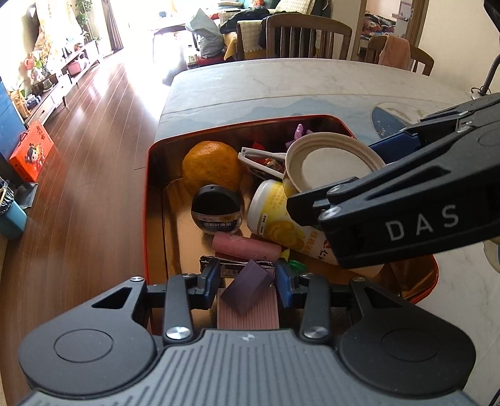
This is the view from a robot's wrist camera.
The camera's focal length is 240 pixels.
(1) In terms of the image's left and right, which way does the red tin at pixel <150, 200> go to reach the yellow-and-white bottle?
Solution: right
(2) Which horizontal direction in the frame leads the red tin at pixel <150, 200> to the pink cylinder?
Solution: right
(3) Relative to the photo, should the orange at pixel <212, 167> be pushed down or up so it arrives at the pink ribbed block at pixel <250, 312>?
Solution: down
(4) Looking at this image, is the purple wedge block at pixel <247, 289> too wide for a gripper whose fingers open to 0.93 cm? Yes or no?
Solution: yes
(5) If the robot picked up the black round jar, which way would it have to carry it in the image to reach the purple wedge block at pixel <247, 289>, down or up?
Solution: down
(6) In the camera image, is the metal clip up or down from the red tin at pixel <150, 200>?
Solution: down
(7) Which horizontal direction does the purple wedge block at pixel <247, 289> take toward the red tin at pixel <150, 200> in this image, right or left?
Solution: left
(8) what move in the camera's directions, left/right, up/down and forward/back, gets the yellow-and-white bottle at pixel <281, 219> to where the orange at pixel <212, 167> is? (Unit: cm) Round it.
Solution: 5 cm to the left, 4 cm up and 2 cm forward
